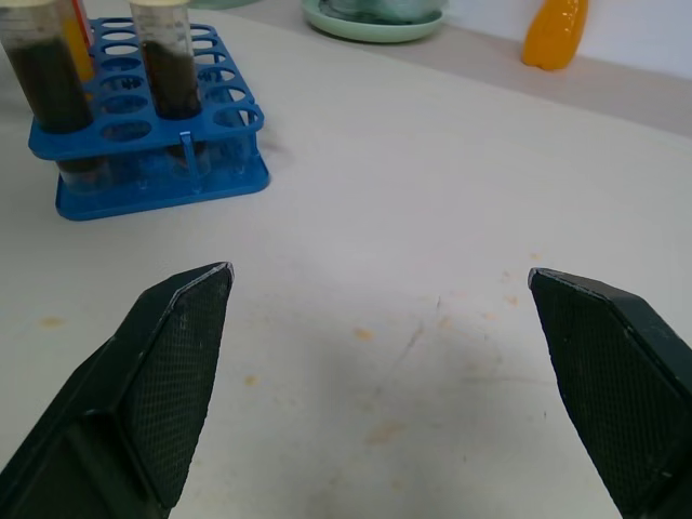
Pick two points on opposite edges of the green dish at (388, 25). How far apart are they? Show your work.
Real size ≈ 17.5 cm
Edge pixels: (304, 17), (435, 30)
Apparent size = √((435 - 304)² + (30 - 17)²) = 132 px
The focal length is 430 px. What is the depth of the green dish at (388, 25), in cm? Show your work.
Distance from the camera = focal length × real size / apparent size = 430 × 17.5 / 132 = 57.0 cm
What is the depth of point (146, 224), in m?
0.257
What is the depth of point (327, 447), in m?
0.166
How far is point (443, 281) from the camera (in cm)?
23.4
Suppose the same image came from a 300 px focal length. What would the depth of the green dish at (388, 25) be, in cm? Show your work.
Distance from the camera = focal length × real size / apparent size = 300 × 17.5 / 132 = 39.8 cm
